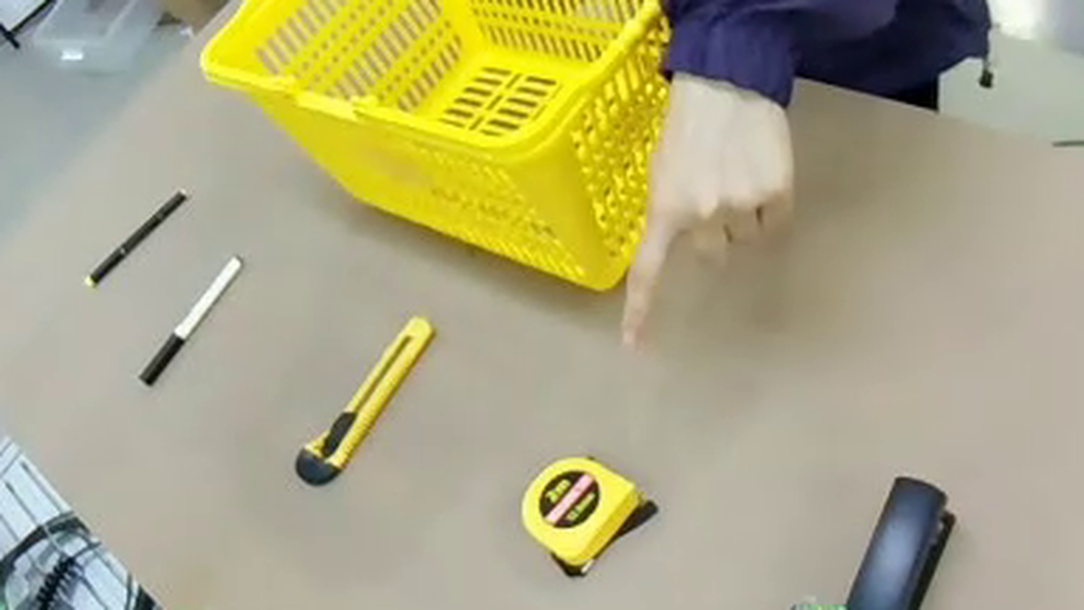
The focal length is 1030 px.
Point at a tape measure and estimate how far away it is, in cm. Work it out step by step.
Pixel: (582, 509)
Edges: (537, 543), (618, 473)
Apparent size = sqrt((618 - 537)^2 + (543 - 473)^2) = 107 px
Physical size ≈ 6.3 cm
Depth = focal length * physical size / apparent size = 1030 * 6.3 / 107 = 60.6 cm
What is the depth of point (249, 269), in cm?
88.3
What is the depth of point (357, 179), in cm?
78.8
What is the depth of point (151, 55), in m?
3.158
